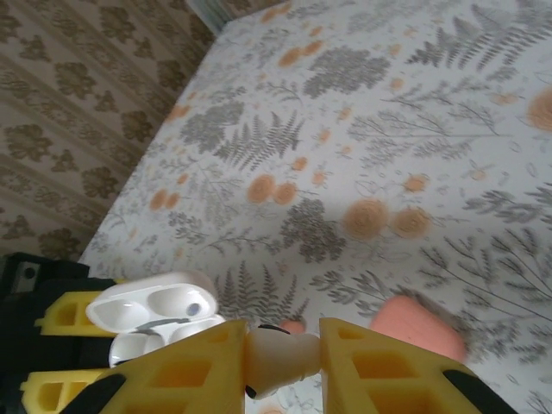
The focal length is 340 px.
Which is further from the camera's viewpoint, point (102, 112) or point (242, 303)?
point (102, 112)

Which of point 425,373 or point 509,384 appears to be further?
point 509,384

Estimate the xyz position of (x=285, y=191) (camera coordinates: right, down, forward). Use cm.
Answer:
(0.7, -1.8, 38.6)

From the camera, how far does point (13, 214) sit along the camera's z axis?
23.13 inches

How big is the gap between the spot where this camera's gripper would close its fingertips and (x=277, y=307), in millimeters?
231

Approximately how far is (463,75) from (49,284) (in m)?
0.37

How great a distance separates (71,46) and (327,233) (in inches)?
23.77

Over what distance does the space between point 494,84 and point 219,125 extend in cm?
38.0

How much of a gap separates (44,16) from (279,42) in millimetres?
410

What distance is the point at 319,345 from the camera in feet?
0.29

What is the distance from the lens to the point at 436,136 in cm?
30.6

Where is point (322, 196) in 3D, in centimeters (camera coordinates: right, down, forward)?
(4.5, -1.1, 35.0)

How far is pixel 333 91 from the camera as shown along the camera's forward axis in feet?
1.38

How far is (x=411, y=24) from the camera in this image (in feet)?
1.30

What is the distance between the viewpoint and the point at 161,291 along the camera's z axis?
133 mm

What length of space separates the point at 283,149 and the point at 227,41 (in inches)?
15.80

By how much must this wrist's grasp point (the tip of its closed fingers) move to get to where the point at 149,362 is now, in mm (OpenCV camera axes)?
(-27, -4, -25)

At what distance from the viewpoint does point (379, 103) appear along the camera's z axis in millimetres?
367

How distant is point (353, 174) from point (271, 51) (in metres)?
0.34

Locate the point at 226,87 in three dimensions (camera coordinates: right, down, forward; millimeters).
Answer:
(-92, -211, 595)

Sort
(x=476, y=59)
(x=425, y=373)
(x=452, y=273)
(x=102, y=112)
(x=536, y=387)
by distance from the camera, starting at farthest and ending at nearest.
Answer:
1. (x=102, y=112)
2. (x=476, y=59)
3. (x=452, y=273)
4. (x=536, y=387)
5. (x=425, y=373)

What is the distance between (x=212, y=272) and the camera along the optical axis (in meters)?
0.39

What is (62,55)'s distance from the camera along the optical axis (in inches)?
23.68

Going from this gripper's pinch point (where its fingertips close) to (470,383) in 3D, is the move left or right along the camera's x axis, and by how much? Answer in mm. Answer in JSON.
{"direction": "right", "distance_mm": 33}

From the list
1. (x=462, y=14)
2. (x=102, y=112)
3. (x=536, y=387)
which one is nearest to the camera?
(x=536, y=387)

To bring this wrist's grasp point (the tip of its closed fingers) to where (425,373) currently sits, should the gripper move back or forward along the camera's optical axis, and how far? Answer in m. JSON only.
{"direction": "back", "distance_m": 0.031}
